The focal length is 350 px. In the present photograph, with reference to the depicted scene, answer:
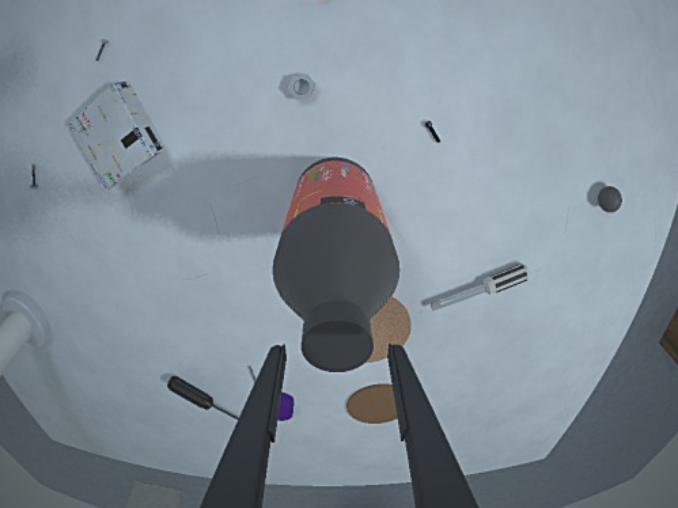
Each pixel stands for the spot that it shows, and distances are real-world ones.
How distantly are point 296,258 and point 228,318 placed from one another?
0.770 ft

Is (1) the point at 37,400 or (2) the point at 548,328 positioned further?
(1) the point at 37,400

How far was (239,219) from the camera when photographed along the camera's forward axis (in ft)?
1.036

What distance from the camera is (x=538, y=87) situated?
0.842 ft

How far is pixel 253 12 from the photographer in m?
0.229

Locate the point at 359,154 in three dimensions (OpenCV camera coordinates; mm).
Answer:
(17, -84, 289)

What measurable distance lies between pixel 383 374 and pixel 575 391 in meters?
0.352

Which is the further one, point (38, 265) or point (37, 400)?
point (37, 400)

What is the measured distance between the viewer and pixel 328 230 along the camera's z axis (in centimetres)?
17.1

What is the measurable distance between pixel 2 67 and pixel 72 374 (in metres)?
0.455

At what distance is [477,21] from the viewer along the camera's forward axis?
0.232 meters

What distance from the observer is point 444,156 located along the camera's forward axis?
0.290 meters

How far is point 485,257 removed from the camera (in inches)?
13.34

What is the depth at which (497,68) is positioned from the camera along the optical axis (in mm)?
251

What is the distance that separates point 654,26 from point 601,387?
2.523 metres

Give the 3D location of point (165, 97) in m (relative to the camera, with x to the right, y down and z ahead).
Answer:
(-0.150, -0.135, 0.259)
